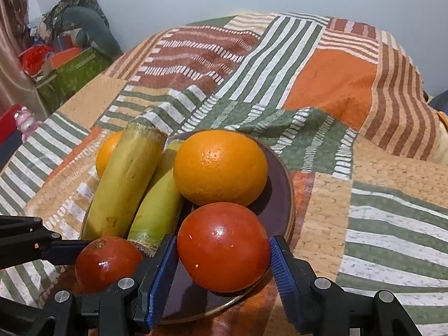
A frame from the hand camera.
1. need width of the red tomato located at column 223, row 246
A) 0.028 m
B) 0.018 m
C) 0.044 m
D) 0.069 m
C
